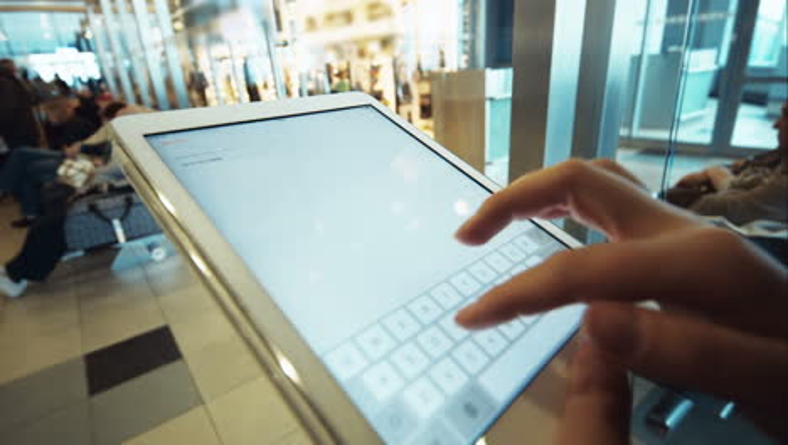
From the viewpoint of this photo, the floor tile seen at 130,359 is 2588 millimeters away.
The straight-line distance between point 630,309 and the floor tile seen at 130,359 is 2609 millimeters.
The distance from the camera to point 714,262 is 764 millimeters.
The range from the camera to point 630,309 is 778 millimeters.
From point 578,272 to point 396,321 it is 363 millimeters.
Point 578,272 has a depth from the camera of 787 millimeters.
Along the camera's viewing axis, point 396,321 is 967 millimeters out.
